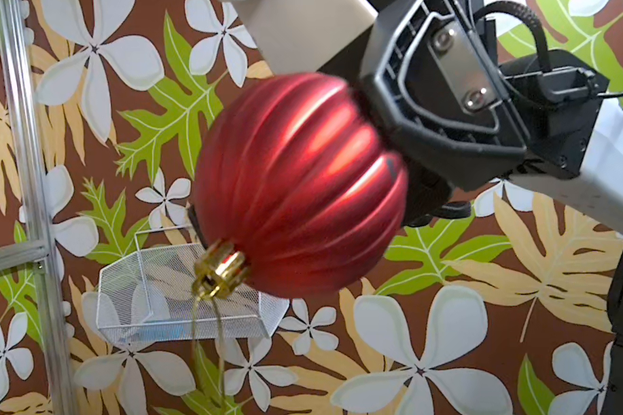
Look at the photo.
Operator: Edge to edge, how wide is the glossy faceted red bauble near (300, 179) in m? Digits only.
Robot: 0.051
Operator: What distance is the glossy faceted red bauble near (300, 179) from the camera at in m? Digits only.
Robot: 0.100
